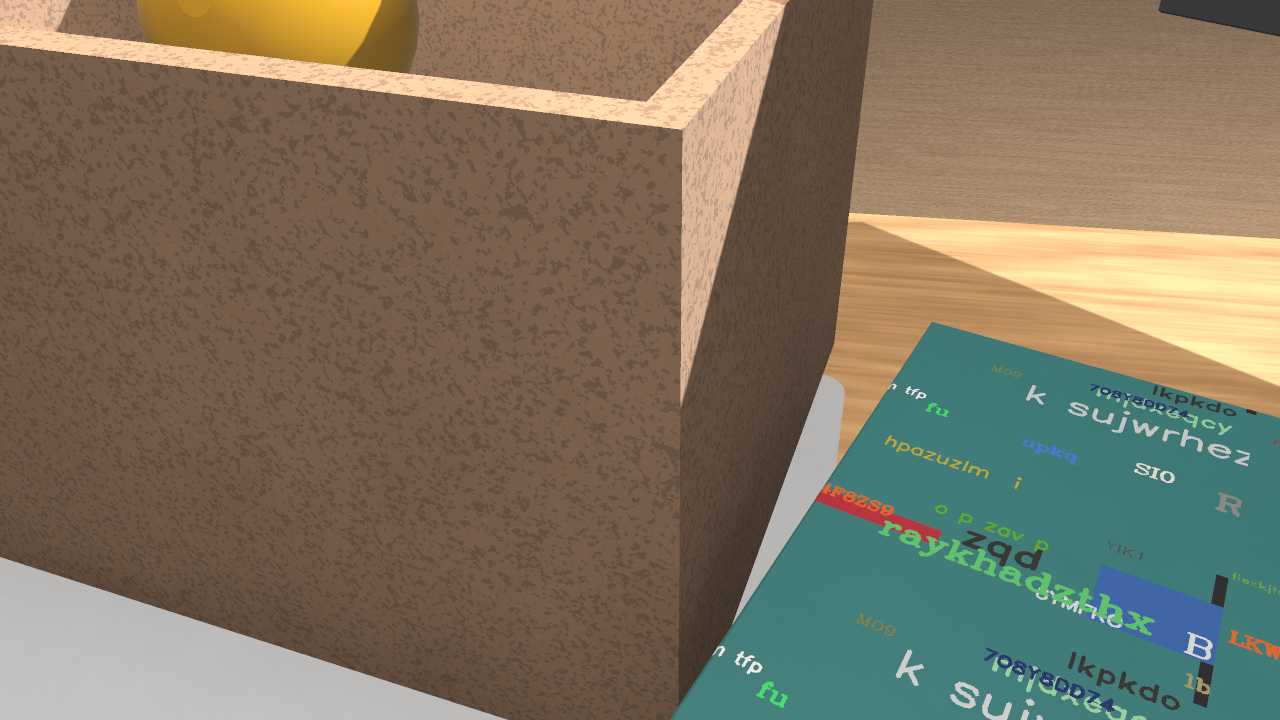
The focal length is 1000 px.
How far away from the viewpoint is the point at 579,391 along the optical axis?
189 mm

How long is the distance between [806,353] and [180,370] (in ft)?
0.621

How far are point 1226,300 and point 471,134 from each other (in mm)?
378

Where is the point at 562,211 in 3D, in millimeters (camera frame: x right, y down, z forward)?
(-13, -25, 168)

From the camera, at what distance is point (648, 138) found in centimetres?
15.5

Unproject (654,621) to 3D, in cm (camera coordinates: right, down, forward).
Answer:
(0.3, 5.7, 22.0)

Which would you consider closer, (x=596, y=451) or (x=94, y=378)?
(x=596, y=451)

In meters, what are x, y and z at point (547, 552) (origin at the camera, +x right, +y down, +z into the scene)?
(-0.020, 0.042, 0.220)

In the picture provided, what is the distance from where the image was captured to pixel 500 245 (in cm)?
17.6

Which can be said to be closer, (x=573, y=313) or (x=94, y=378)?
(x=573, y=313)

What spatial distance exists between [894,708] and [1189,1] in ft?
1.123

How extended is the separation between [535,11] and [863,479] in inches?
8.14

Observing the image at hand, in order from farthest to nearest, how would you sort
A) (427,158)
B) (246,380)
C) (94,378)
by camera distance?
(94,378) > (246,380) > (427,158)

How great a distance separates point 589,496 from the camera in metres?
0.205

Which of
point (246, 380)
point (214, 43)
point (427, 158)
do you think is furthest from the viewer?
point (214, 43)

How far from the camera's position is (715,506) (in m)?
0.232

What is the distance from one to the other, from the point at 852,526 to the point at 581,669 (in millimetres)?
74

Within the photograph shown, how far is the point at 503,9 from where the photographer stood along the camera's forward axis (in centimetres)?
36.2

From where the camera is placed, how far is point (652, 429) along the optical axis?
7.42 inches

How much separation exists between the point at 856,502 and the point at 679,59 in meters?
0.175

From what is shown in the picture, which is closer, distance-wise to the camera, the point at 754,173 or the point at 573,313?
the point at 573,313

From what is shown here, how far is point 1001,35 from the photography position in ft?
9.114

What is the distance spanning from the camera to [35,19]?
1.199 ft
